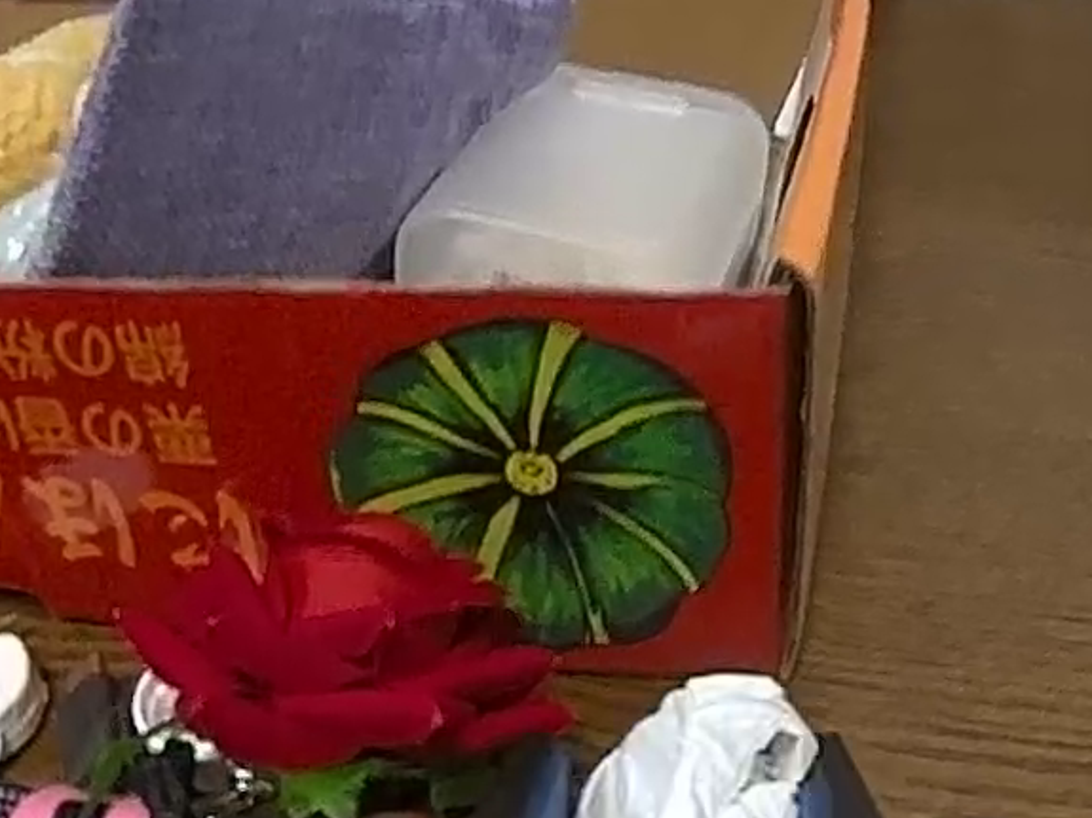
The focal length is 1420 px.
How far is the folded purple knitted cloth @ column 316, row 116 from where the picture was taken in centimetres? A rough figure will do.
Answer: 23 cm
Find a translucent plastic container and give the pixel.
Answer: column 591, row 179
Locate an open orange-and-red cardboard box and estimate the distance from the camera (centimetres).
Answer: column 107, row 445, 21 cm
